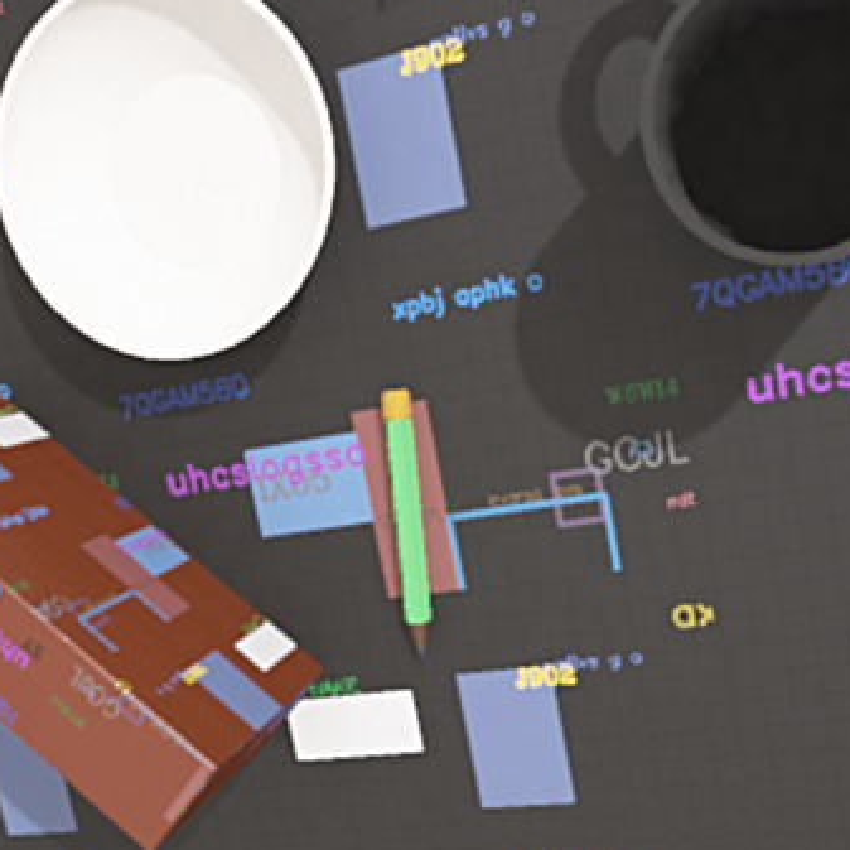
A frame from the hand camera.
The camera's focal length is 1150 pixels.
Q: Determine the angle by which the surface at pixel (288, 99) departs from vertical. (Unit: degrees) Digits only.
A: 52
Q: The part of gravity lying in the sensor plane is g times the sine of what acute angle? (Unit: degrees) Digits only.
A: 18
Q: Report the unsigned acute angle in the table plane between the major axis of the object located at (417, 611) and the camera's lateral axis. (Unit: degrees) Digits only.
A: 84
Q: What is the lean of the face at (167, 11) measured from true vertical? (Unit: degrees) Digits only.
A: 47
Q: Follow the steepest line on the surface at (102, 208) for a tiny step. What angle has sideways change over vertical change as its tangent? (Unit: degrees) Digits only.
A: 59
